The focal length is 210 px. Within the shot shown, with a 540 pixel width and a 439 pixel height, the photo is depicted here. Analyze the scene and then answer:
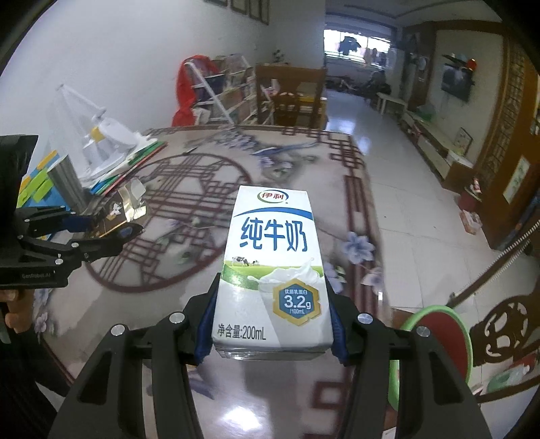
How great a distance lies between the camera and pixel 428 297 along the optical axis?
3.172 feet

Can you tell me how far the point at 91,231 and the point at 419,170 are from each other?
9.022 ft

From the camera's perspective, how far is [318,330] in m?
0.079

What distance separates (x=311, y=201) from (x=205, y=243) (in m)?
0.217

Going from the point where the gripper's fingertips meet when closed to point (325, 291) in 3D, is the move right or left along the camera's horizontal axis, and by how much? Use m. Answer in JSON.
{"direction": "right", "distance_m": 0.025}

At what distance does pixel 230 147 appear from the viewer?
0.571m

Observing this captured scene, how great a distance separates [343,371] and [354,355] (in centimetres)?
19.6

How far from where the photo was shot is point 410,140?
100.47 inches

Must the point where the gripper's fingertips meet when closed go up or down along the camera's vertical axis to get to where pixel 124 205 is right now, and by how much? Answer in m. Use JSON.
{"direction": "up", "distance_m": 0.057}

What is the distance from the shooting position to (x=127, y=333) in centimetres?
6.1

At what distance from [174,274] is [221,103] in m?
1.149

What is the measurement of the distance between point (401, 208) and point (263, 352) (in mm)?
1811

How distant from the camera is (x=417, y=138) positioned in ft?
7.570

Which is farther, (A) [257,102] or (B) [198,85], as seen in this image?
(A) [257,102]

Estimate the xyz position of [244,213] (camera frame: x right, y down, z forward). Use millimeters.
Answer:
(-16, -9, 126)

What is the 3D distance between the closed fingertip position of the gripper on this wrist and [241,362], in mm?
155

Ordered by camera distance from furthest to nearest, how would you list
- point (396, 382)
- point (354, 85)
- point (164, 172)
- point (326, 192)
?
point (354, 85)
point (164, 172)
point (326, 192)
point (396, 382)

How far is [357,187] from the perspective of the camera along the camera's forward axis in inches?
17.15

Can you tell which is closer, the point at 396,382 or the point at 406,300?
the point at 396,382

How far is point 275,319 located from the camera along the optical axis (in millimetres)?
81

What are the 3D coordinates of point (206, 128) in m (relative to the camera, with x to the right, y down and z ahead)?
(-0.239, -0.372, 0.695)

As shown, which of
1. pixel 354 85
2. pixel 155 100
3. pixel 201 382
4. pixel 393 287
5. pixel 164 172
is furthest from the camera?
pixel 354 85

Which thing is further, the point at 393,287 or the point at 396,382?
the point at 393,287

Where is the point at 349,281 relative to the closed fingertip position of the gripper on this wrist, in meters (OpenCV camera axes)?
(0.117, 0.043, 0.156)

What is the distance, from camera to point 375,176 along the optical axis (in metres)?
1.804

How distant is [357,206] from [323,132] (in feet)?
1.252

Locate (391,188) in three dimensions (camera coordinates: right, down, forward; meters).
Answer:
(1.137, -0.368, 1.685)
